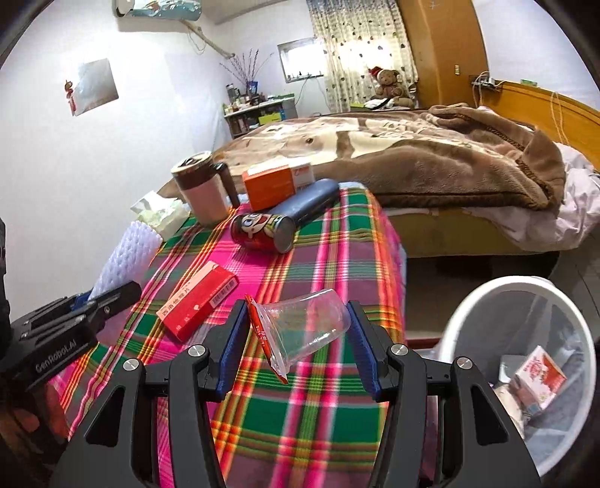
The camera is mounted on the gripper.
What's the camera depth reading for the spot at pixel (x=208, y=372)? 69 millimeters
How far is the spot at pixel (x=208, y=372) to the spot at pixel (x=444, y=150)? 749 millimeters
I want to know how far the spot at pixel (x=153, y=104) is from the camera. 1295 millimeters
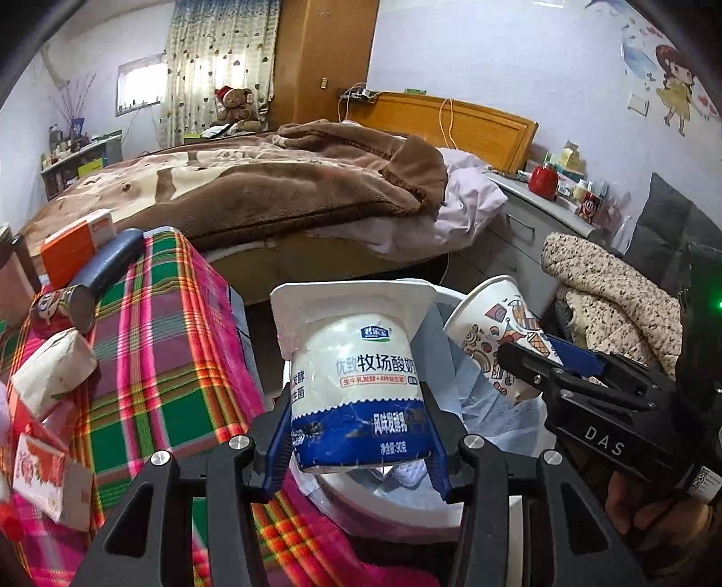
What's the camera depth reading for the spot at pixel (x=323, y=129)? 1036 millimeters
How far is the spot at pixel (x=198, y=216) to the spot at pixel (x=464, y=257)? 772 millimeters
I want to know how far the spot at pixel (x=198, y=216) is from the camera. 487 millimeters
